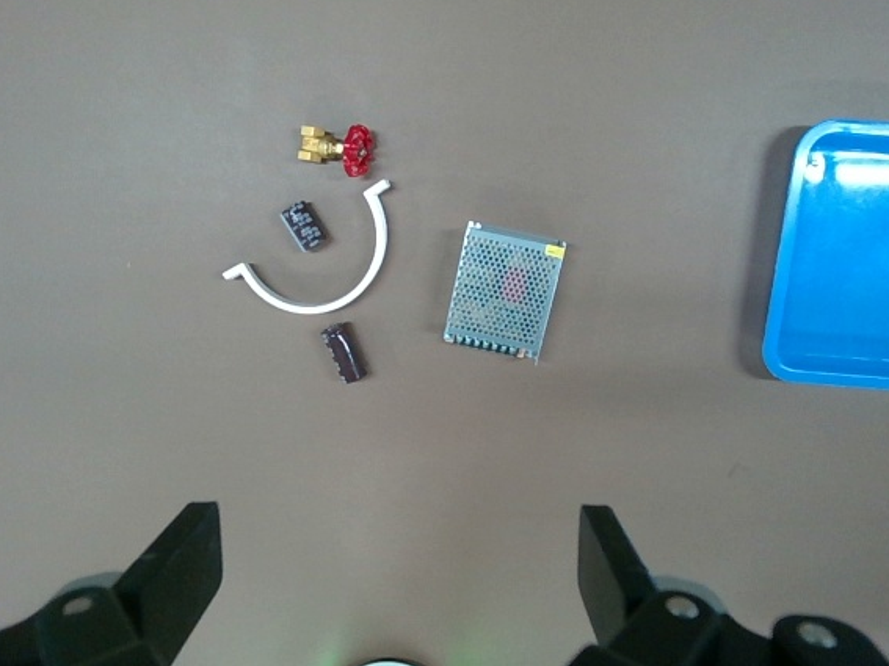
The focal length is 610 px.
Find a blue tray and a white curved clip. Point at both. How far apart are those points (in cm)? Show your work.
Blue tray: at (852, 295), depth ≈ 63.7 cm
White curved clip: at (372, 193), depth ≈ 61.4 cm
Difference in the image plane ≈ 51.4 cm
Depth difference = 63.7 - 61.4 = 2.3 cm
Distance = √(difference in the image plane² + depth difference²) = √(51.4² + 2.3²) = 51.5 cm
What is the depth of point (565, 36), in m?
0.61
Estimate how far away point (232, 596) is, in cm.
71.9
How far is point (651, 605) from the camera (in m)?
0.11
